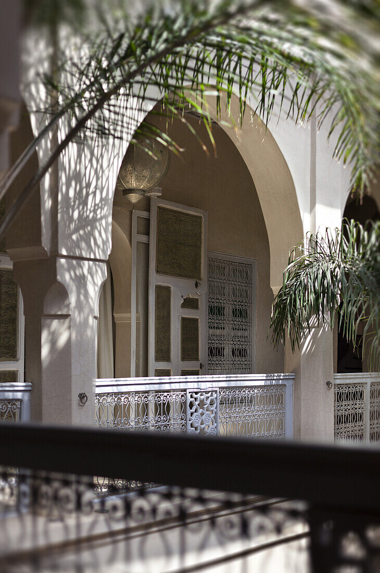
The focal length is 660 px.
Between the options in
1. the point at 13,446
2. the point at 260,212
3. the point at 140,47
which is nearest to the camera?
the point at 13,446

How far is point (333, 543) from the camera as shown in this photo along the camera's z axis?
1.26 meters

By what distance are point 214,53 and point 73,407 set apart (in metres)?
3.10

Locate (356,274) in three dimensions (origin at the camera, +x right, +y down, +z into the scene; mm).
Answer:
(1359, -100, 5352)

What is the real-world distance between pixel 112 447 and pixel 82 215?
3.20 m

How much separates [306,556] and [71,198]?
11.2 ft

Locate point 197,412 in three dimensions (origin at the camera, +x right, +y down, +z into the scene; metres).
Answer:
(0.06, 1.07, 5.57)

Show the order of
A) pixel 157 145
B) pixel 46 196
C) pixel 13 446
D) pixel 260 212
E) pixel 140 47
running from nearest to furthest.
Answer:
pixel 13 446 → pixel 140 47 → pixel 46 196 → pixel 157 145 → pixel 260 212

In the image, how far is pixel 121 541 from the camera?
4.76ft

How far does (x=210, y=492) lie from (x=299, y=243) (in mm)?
2376

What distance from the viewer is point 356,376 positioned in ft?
22.3

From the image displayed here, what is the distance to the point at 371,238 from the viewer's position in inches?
202

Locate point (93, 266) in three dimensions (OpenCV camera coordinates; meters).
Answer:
(-0.66, -0.14, 4.51)

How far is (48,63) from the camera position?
3809 mm

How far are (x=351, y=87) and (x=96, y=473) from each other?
5.89 feet

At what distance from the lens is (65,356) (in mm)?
4316

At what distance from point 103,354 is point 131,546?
6029mm

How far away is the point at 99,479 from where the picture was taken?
4867mm

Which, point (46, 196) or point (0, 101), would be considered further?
point (46, 196)

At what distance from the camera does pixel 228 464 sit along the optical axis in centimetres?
131

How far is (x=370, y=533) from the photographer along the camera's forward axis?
123cm

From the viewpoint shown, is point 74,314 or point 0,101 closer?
point 0,101

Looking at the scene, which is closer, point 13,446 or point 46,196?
point 13,446
